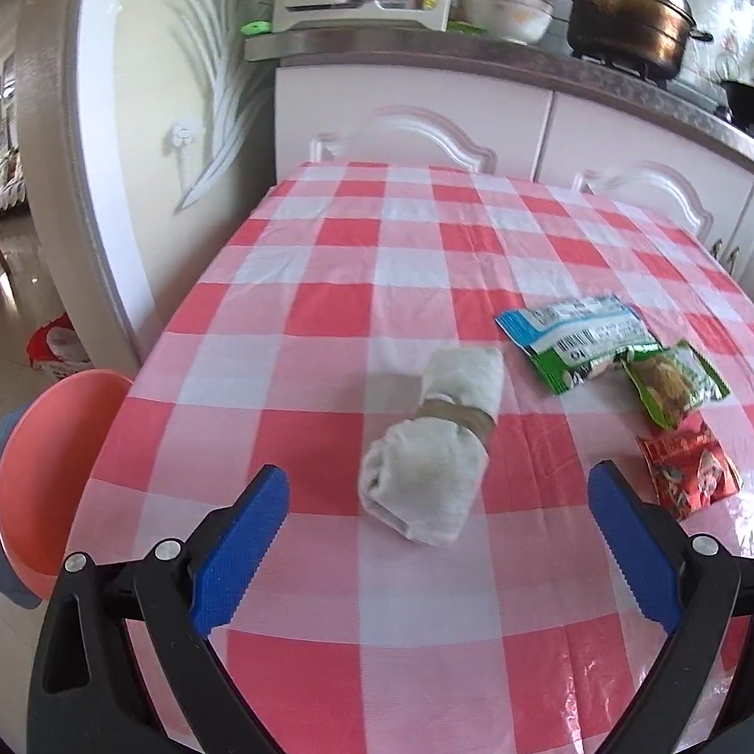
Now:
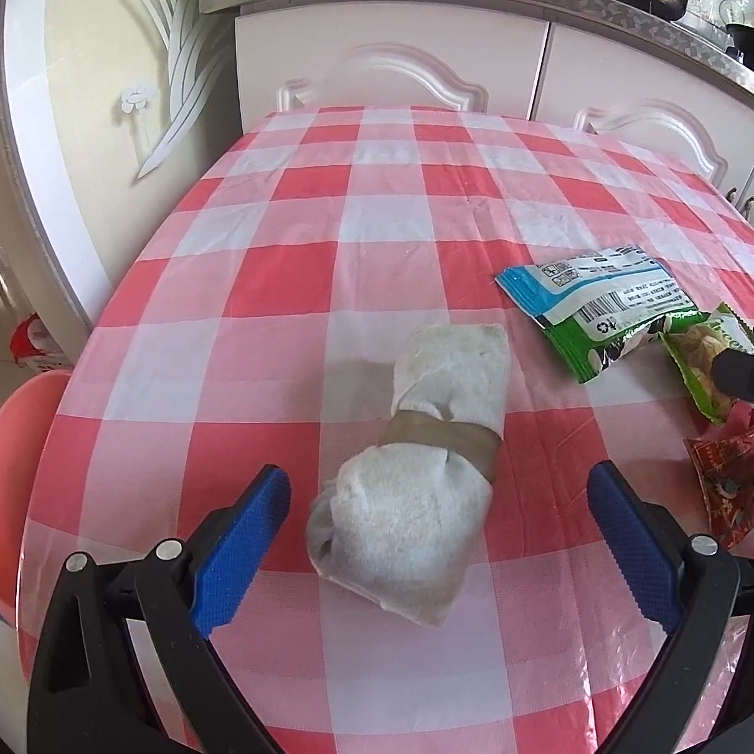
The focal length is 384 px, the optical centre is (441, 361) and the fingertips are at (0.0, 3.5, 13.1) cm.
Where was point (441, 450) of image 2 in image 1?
[454, 423]
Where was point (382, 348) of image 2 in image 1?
[409, 365]
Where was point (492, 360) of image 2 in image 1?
[492, 371]
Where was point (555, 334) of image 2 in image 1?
[538, 359]
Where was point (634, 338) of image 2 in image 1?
[600, 365]
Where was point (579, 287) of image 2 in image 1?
[559, 326]
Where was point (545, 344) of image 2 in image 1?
[531, 366]
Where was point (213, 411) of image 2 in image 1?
[278, 402]
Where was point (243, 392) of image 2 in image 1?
[302, 390]
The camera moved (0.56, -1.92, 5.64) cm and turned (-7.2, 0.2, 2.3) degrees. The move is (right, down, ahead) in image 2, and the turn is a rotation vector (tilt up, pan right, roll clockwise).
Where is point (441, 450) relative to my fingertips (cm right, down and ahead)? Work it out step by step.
In image 1: (454, 423)
Lens distortion: small
With the camera's turn undone = (454, 423) rotated by (7.2, -0.2, -2.3) degrees = (454, 374)
Disparity in y = 374 − 450 = -76 px
Pixels from centre = 374 − 361 = 13 px
Depth = (focal length × move down − pixels from centre × move ahead) ÷ disparity = (384 × (-1.92) − 13 × 5.64) ÷ (-76) = (-737.28 − 73.32) ÷ (-76) = -810.6 ÷ (-76) = 10.7 cm
Right of the camera = (x − centre x) × depth ÷ focal length = (441 − 441) × 10.7 ÷ 384 = 0.0 cm
Down from the camera = (y − centre y) × depth ÷ focal length = (450 − 361) × 10.7 ÷ 384 = 2.5 cm
Offset = (right, down, depth) − fingertips = (0.0, 2.5, 10.7) − (0.0, 3.5, 13.1) = (0.0, -1.0, -2.4) cm
Between the fingers? maybe
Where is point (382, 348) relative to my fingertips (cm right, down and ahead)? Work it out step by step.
In image 1: (409, 365)
Lens distortion: small
With the camera's turn undone = (409, 365) rotated by (7.2, -0.2, -2.3) degrees = (407, 318)
Disparity in y = 318 − 348 = -30 px
Pixels from centre = 318 − 361 = -43 px
Depth = (focal length × move down − pixels from centre × move ahead) ÷ disparity = (384 × (-1.92) − (-43) × 5.64) ÷ (-30) = (-737.28 − (-242.52)) ÷ (-30) = -494.76 ÷ (-30) = 16.5 cm
Right of the camera = (x − centre x) × depth ÷ focal length = (382 − 441) × 16.5 ÷ 384 = -2.5 cm
Down from the camera = (y − centre y) × depth ÷ focal length = (348 − 361) × 16.5 ÷ 384 = -0.6 cm
Offset = (right, down, depth) − fingertips = (-2.5, -0.6, 16.5) − (0.0, 3.5, 13.1) = (-2.5, -4.1, 3.4) cm
Between the fingers? no
